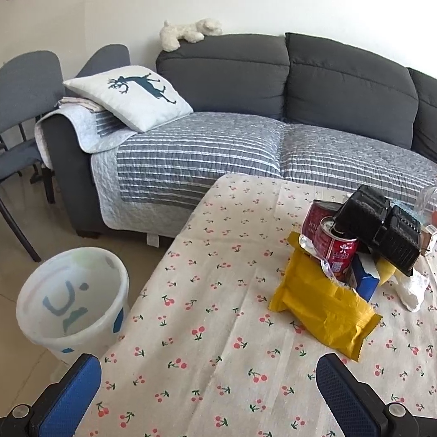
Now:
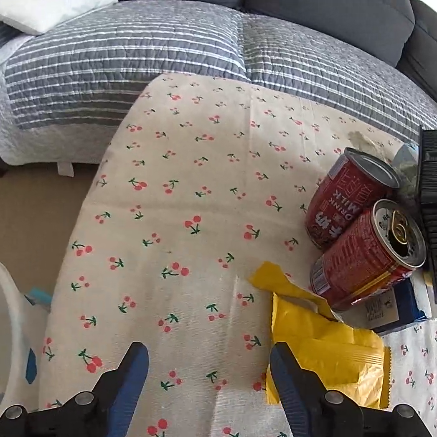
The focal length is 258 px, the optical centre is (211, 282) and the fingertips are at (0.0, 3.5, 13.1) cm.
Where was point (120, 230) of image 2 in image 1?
[196, 249]
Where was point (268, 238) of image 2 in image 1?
[277, 256]
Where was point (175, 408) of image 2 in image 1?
[211, 321]
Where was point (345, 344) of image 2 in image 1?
[328, 296]
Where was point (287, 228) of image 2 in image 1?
[289, 252]
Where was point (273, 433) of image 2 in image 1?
[270, 348]
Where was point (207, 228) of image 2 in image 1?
[243, 249]
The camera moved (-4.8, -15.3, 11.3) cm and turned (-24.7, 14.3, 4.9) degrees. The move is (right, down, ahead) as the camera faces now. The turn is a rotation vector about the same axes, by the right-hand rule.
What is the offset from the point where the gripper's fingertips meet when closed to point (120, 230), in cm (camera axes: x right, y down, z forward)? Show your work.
Same point in image 1: (196, 249)
Lens distortion: small
Corrected for the turn = (196, 249) rotated by (24.7, -14.3, -4.9) degrees = (110, 120)
Parallax in y = 120 - 230 = -110 px
Pixels from centre = 120 - 282 = -162 px
Depth = (focal length * move down - pixels from centre * move ahead) / parallax = (258 * (-15.3) - (-162) * 11.3) / (-110) = (-3947.4 - (-1830.6)) / (-110) = -2116.8 / (-110) = 19.2 cm
Right of the camera ~ -7.3 cm
Down from the camera ~ -4.2 cm
From the fingertips = (right, down, depth) - fingertips = (-7.3, -4.2, 19.2) - (0.0, 3.5, 13.1) = (-7.3, -7.7, 6.1) cm
Would closing now pinch that exact spot? no
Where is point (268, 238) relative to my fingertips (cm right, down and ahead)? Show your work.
Same point in image 1: (277, 256)
Lens distortion: small
Corrected for the turn = (277, 256) rotated by (24.7, -14.3, -4.9) degrees = (207, 129)
Parallax in y = 129 - 238 = -109 px
Pixels from centre = 129 - 282 = -153 px
Depth = (focal length * move down - pixels from centre * move ahead) / parallax = (258 * (-15.3) - (-153) * 11.3) / (-109) = (-3947.4 - (-1728.9)) / (-109) = -2218.5 / (-109) = 20.4 cm
Right of the camera ~ 4.6 cm
Down from the camera ~ -3.6 cm
From the fingertips = (right, down, depth) - fingertips = (4.6, -3.6, 20.4) - (0.0, 3.5, 13.1) = (4.6, -7.1, 7.3) cm
Would closing now pinch that exact spot? no
